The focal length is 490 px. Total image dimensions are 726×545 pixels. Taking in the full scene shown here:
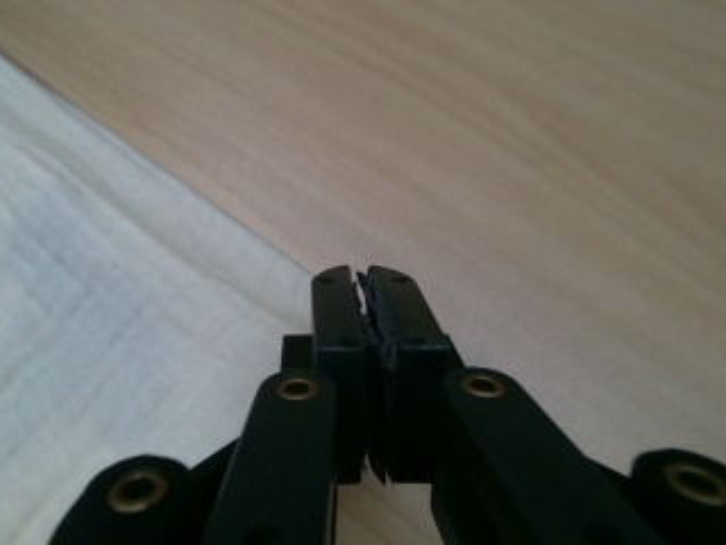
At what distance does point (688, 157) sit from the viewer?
17.6cm

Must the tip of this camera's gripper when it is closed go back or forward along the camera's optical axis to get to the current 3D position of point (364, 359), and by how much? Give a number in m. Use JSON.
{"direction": "back", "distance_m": 0.036}

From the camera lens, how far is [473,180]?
0.548 ft

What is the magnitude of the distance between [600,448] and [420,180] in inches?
3.63

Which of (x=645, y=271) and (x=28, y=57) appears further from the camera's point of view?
(x=28, y=57)

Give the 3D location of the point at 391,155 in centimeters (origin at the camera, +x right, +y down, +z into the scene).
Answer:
(0.9, -4.0, 17.0)

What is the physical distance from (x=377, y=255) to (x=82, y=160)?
4.27 inches

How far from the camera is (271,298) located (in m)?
0.142

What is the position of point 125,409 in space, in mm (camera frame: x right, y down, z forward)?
(-63, 36, 124)

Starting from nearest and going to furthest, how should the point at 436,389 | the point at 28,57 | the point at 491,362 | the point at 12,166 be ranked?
the point at 436,389
the point at 491,362
the point at 12,166
the point at 28,57

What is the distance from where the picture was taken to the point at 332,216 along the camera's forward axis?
0.516ft

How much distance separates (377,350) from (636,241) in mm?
113

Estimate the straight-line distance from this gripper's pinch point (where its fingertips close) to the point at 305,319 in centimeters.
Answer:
3.2

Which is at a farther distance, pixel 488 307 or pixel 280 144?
pixel 280 144

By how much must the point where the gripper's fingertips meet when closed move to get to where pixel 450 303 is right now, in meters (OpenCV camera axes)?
(0.027, 0.002, 0.032)

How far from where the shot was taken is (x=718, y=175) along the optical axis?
0.172 meters

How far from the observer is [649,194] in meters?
0.168

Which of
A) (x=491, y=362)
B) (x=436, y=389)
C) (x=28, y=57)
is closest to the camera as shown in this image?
(x=436, y=389)

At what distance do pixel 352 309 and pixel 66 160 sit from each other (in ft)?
0.441

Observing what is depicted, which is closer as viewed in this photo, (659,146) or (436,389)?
(436,389)

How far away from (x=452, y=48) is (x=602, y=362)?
13.0 centimetres

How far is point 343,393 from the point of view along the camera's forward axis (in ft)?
0.250

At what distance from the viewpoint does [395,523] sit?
11.7 centimetres

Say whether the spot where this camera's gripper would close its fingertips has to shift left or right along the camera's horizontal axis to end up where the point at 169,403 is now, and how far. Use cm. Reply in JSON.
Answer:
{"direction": "left", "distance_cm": 4.9}

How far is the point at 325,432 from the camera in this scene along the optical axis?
60 millimetres

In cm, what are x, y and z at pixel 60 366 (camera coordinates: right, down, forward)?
(-8.4, 2.6, 12.9)

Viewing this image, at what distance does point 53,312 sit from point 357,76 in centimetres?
13.4
